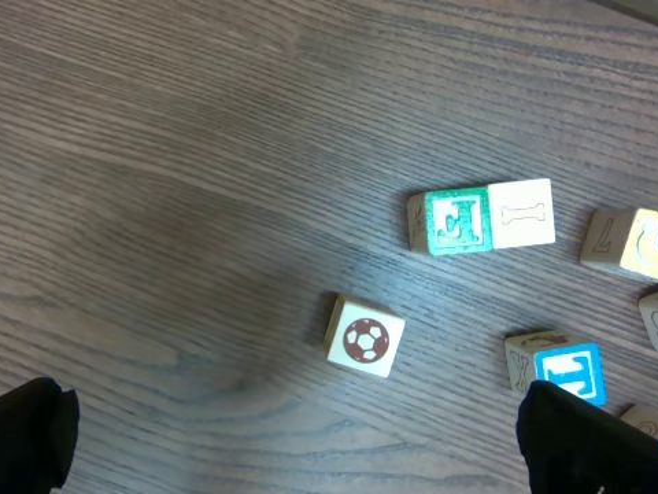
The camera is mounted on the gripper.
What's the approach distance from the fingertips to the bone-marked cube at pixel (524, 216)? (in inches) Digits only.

4.9

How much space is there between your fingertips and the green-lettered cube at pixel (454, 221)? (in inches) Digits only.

5.8

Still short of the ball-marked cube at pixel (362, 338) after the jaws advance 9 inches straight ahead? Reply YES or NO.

NO

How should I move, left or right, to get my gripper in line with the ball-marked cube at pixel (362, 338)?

right

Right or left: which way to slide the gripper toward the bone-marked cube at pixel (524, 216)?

right

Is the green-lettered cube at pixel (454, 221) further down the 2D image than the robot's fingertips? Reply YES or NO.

NO

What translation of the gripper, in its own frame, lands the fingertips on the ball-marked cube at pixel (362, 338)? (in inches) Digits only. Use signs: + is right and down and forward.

1.5, 2.3, 3.9

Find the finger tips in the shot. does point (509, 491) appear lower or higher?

lower

